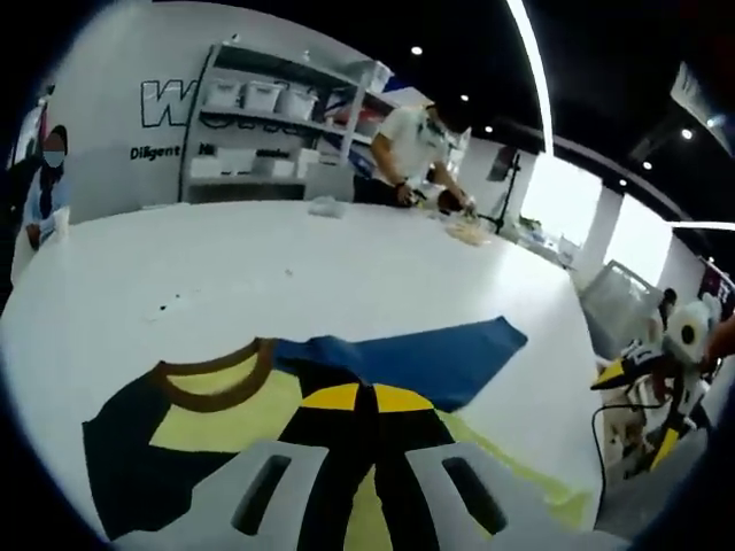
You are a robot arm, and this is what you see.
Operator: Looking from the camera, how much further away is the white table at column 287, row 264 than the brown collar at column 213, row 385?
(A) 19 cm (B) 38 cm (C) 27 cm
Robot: C
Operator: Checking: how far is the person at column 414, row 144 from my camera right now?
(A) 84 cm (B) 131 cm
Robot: B
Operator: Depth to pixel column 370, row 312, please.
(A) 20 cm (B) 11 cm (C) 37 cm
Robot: C
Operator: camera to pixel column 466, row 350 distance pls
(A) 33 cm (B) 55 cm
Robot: A
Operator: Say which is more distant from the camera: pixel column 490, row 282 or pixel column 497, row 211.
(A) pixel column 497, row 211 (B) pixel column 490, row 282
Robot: A
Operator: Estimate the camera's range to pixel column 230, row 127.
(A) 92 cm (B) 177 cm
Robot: B
